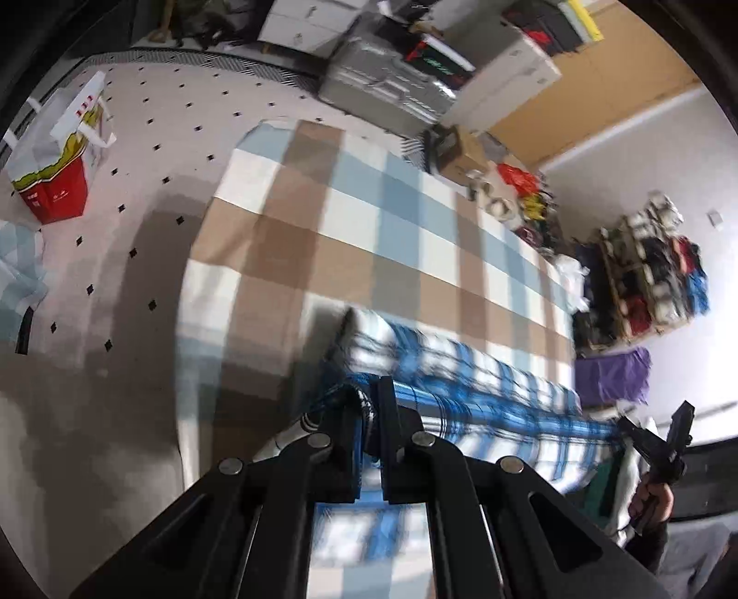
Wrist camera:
Operator: How much distance separates the camera from the spot at x=339, y=273? I need it in cm.
Robot: 23.4 centimetres from the camera.
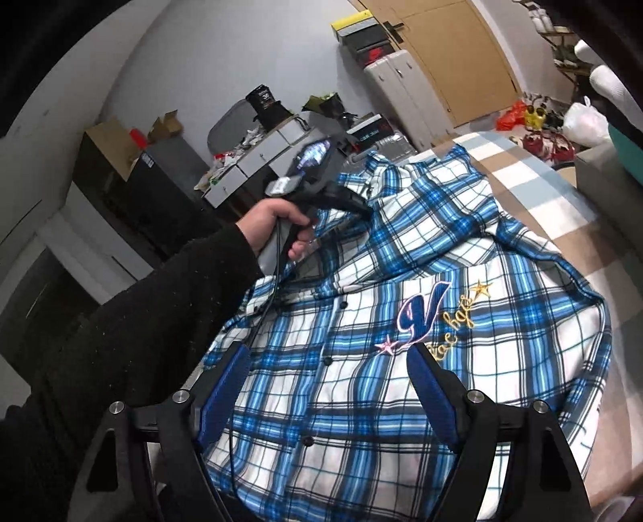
Operator: How much distance separates the camera from the spot at x=369, y=265? I need it in cm.
Robot: 34.4 centimetres from the camera.
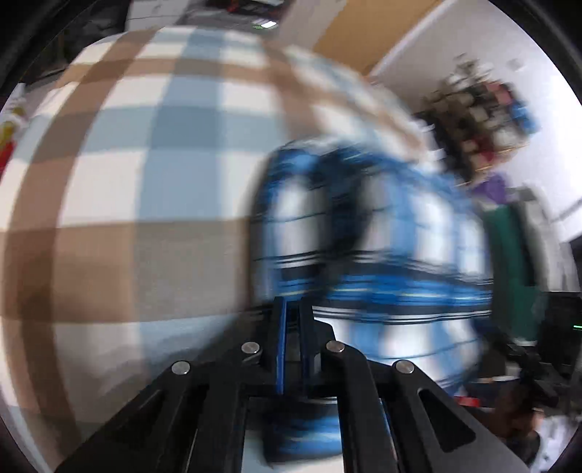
Operator: How much distance separates the camera from the spot at x=460, y=136? I need it in cm.
Robot: 96.2 centimetres from the camera.
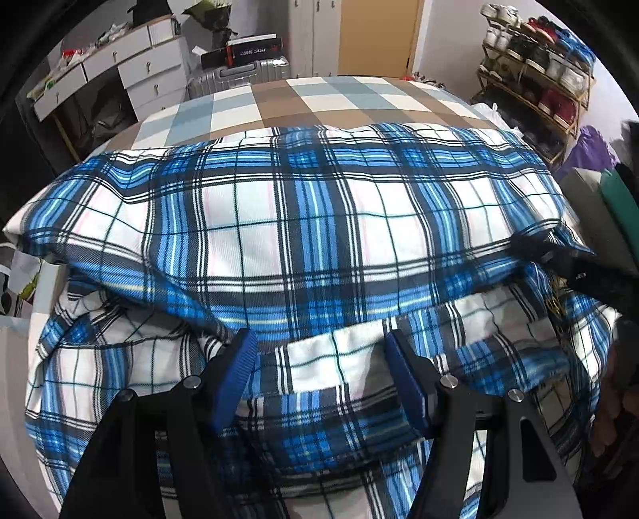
Operator: How much distance separates the camera from the spot at x=359, y=471? I need it in cm.
Robot: 8.3 centimetres from the camera.
